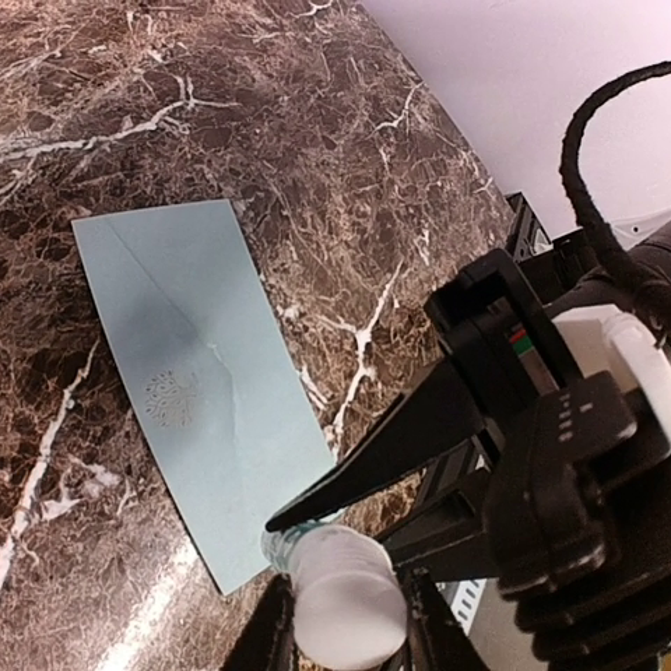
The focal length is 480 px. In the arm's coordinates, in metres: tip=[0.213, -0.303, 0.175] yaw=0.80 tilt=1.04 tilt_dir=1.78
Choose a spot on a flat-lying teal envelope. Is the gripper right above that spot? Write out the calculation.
Flat-lying teal envelope: at (229, 425)
Spot straight below the gripper: (352, 592)
Error right in the picture ≈ 0.057 m, ignoring height (the point only appears left of the landing spot because of the viewpoint)
Error up in the picture ≈ 0.068 m
Picture right, in the arm's axes = (cos(yaw), sin(yaw)) = (cos(0.80), sin(0.80)) = (0.697, 0.717)
Picture up, in the arm's axes = (-sin(yaw), cos(yaw)) = (-0.717, 0.697)
Move = error right × picture right + error up × picture up = 0.057 × (0.697, 0.717) + 0.068 × (-0.717, 0.697) = (-0.009, 0.088) m
Goal = tip + move = (0.213, -0.303) + (-0.009, 0.088) = (0.204, -0.215) m
Distance to move = √((-0.009)² + 0.088²) = 0.088 m
Lined up (within 0.02 m)? 0.088 ≥ 0.02, so no
